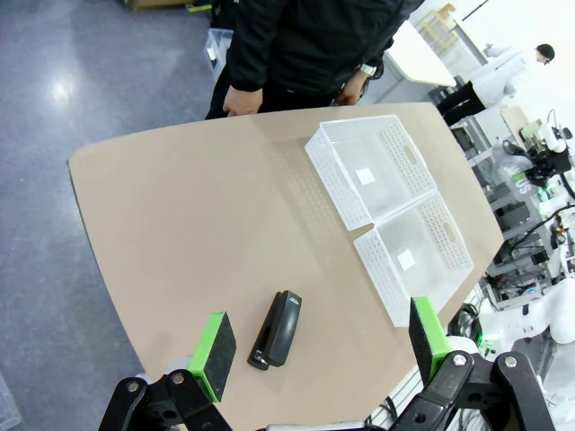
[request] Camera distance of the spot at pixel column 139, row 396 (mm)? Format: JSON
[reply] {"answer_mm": 84}
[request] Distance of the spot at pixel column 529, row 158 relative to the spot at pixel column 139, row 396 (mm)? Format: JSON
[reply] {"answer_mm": 914}
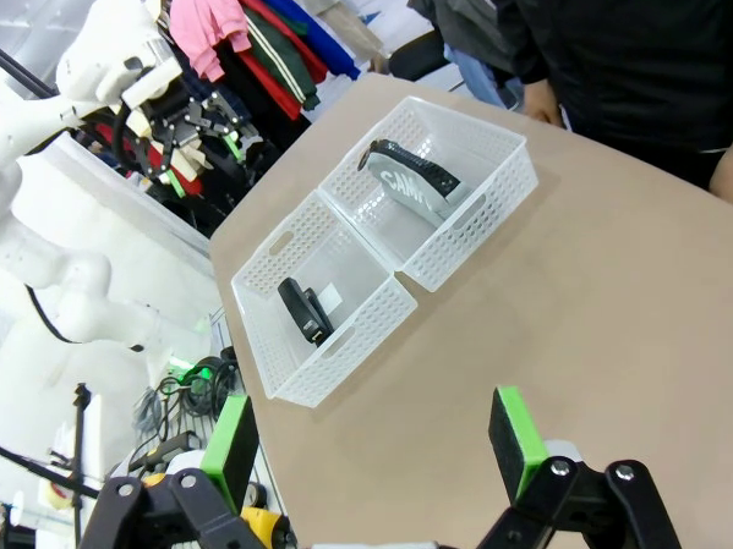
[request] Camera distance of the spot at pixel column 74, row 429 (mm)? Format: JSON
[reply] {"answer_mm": 1166}
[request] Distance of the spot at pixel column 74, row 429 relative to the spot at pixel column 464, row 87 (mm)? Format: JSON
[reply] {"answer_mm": 2612}
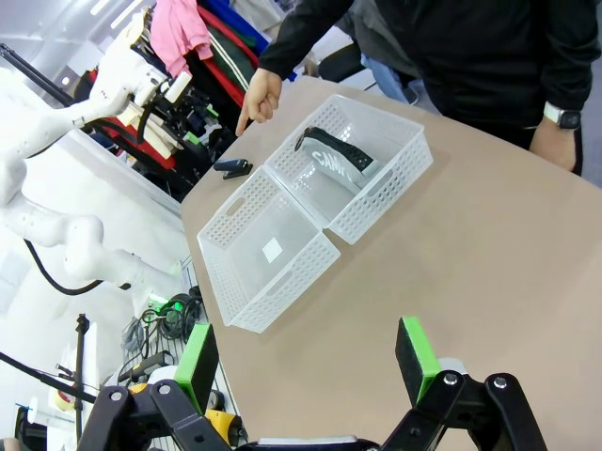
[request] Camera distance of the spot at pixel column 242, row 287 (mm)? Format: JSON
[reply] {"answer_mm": 650}
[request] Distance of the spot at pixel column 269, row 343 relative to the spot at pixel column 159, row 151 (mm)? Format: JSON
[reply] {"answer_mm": 1760}
